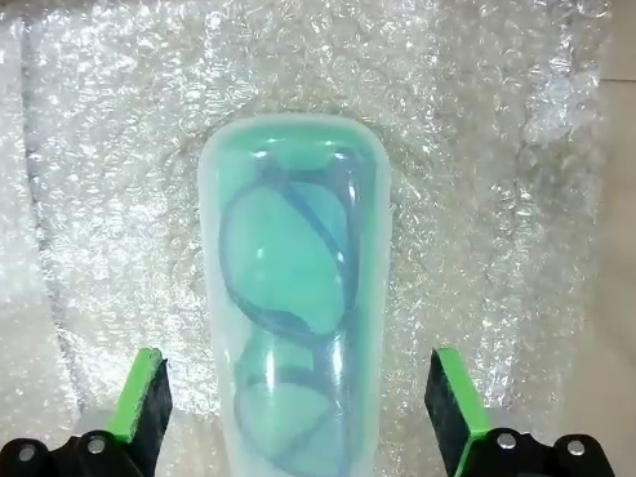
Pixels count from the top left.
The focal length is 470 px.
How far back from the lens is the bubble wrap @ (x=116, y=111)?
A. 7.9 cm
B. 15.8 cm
B
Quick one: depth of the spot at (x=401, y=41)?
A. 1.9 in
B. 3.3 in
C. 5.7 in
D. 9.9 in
C
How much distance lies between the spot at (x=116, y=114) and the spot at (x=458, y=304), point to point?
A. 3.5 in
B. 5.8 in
B
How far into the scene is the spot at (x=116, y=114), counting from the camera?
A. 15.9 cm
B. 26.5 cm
A
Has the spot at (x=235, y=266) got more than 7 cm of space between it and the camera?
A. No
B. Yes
B
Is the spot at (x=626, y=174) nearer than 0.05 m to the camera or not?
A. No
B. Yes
A
